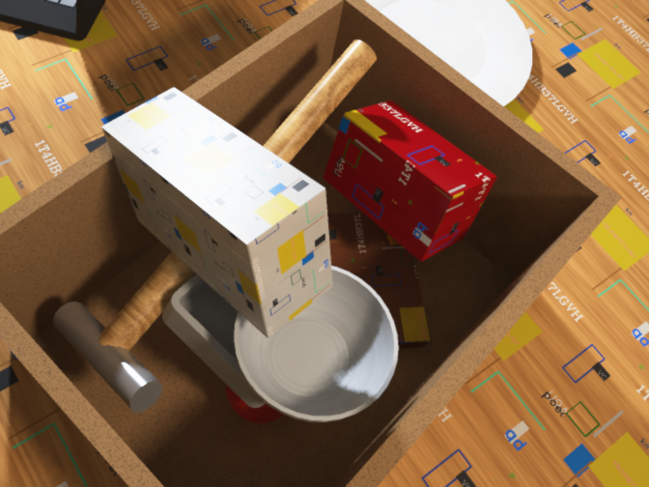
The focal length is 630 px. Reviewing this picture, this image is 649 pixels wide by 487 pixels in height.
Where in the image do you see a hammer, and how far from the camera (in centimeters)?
(175,272), 47.7 centimeters

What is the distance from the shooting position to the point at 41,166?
63.4cm

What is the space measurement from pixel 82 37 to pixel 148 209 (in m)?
0.342

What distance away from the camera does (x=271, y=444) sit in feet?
1.776

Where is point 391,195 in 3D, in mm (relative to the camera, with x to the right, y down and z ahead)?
(56, -40, 530)

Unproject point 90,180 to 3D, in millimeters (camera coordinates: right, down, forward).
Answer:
(-169, -46, 452)

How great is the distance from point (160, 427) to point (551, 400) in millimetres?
359

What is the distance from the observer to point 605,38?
832mm

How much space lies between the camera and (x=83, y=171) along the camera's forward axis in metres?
0.446

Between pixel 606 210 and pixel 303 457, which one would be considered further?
pixel 303 457

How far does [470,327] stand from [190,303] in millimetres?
277

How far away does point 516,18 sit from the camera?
803 millimetres

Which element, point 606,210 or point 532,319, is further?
point 532,319

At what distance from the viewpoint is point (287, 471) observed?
0.534 metres

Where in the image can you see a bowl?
(323, 354)

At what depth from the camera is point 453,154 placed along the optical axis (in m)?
0.534

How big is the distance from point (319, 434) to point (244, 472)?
71 mm

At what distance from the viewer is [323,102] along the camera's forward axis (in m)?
0.510

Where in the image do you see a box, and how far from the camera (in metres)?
[225, 207], 0.377 metres
